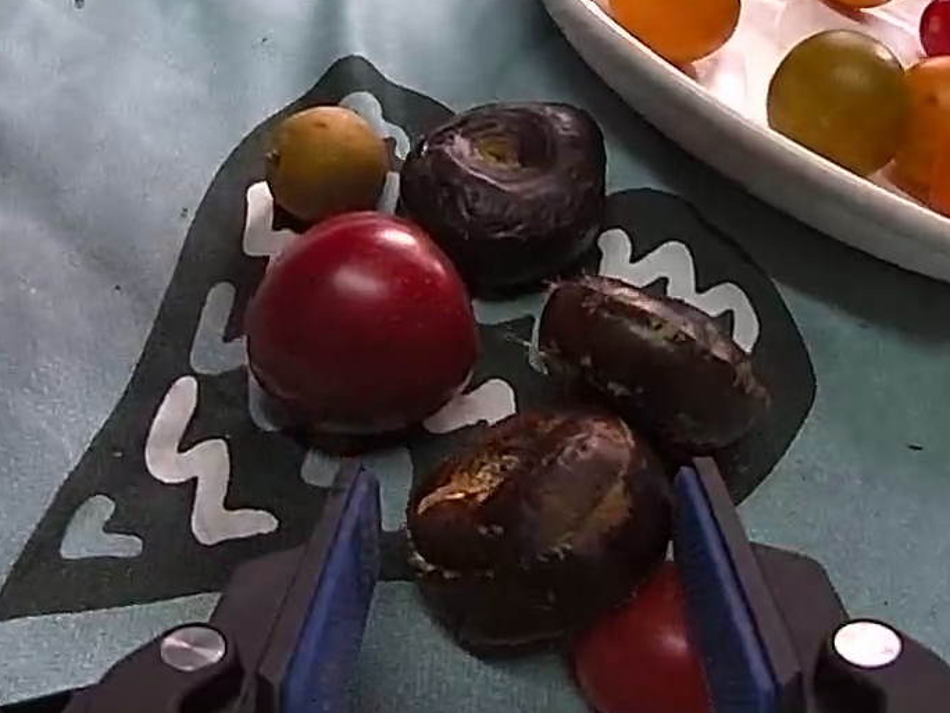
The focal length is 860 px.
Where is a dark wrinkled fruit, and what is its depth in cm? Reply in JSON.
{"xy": [536, 531], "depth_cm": 11.3}
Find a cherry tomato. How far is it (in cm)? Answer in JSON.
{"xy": [636, 663], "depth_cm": 11.2}
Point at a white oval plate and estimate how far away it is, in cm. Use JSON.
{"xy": [714, 104], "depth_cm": 17.7}
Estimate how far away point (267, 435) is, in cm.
14.8
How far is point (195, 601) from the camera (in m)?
0.123
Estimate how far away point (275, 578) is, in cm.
9.2
